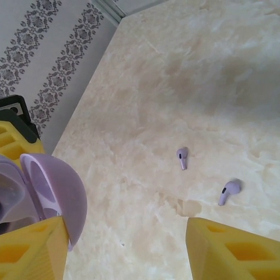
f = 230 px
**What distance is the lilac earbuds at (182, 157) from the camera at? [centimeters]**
34.0 cm

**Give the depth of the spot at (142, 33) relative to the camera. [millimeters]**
613 mm

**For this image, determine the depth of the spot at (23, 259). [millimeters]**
59 mm

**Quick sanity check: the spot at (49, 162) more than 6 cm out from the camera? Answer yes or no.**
yes

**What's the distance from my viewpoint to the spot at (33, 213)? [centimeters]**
9.6 cm

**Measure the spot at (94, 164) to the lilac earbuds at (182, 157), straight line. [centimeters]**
24.0 cm

